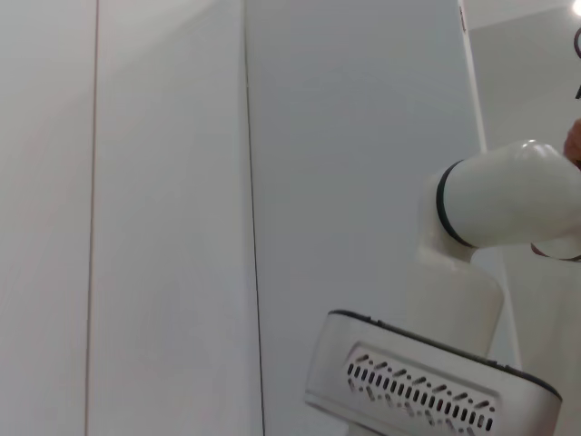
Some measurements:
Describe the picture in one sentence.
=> A white robot arm and a slotted white casing are seen in front of pale panels with thin vertical seams.
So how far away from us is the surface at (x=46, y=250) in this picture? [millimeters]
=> Approximately 539 mm.
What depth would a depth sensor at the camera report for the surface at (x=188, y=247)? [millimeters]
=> Approximately 767 mm.
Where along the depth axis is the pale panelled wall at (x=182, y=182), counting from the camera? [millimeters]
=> Approximately 781 mm.
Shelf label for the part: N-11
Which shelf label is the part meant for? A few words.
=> Shelf N-11
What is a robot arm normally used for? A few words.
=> Moving and handling objects
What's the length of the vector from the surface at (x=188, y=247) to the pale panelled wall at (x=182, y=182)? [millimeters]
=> Approximately 93 mm.
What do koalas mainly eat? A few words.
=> Eucalyptus leaves
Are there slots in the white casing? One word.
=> Yes
